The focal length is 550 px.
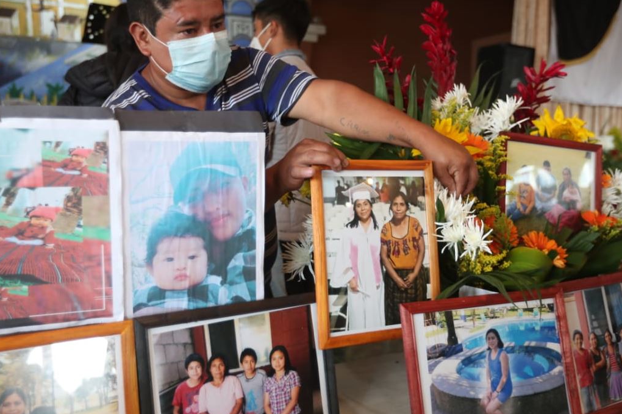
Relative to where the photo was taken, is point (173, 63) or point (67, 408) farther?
point (173, 63)

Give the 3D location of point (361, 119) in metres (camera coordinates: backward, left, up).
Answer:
(-0.90, -0.08, 0.14)

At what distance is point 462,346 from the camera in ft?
2.58

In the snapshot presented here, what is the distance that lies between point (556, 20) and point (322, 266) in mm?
4970

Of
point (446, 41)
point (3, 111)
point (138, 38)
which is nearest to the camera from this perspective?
point (3, 111)

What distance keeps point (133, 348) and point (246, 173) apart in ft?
0.89

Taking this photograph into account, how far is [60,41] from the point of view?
3329 mm

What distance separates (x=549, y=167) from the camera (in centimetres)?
107

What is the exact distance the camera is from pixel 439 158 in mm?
881

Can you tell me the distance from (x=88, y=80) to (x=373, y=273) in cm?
126

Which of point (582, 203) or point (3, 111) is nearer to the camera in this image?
point (3, 111)

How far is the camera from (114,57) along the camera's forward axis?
63.3 inches

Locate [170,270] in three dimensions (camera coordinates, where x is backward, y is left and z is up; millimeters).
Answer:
(-712, 183, -83)

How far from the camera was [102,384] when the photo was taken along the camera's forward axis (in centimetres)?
64

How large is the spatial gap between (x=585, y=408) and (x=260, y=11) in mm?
1619

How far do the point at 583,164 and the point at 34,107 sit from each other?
3.28ft

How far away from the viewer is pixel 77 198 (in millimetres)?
657

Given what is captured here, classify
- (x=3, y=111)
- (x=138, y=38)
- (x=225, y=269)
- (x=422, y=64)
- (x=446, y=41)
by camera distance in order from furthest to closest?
(x=422, y=64) → (x=446, y=41) → (x=138, y=38) → (x=225, y=269) → (x=3, y=111)

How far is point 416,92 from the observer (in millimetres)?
1017

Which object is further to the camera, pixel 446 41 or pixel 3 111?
pixel 446 41

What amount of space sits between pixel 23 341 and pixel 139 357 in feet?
0.42

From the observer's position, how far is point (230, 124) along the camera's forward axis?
2.44 feet

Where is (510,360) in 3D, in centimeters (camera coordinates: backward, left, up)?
(-82, -29, -23)
